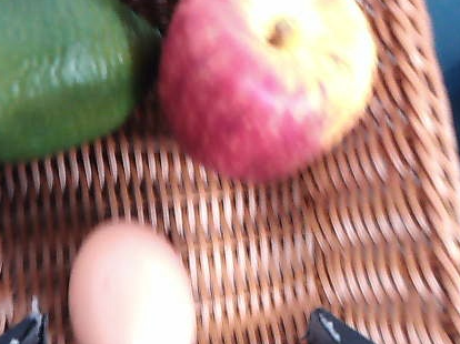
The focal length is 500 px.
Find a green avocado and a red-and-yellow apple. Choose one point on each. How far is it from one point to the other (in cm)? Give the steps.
Green avocado: pixel (37, 68), depth ≈ 15.6 cm
Red-and-yellow apple: pixel (269, 56), depth ≈ 14.7 cm
Difference in the image plane ≈ 7.0 cm
Depth difference = 15.6 − 14.7 = 0.9 cm
Distance = √(difference in the image plane² + depth difference²) = √(7.0² + 0.9²) = 7.1 cm
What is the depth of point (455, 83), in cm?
24.0
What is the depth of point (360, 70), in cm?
15.5
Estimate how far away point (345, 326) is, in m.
0.116
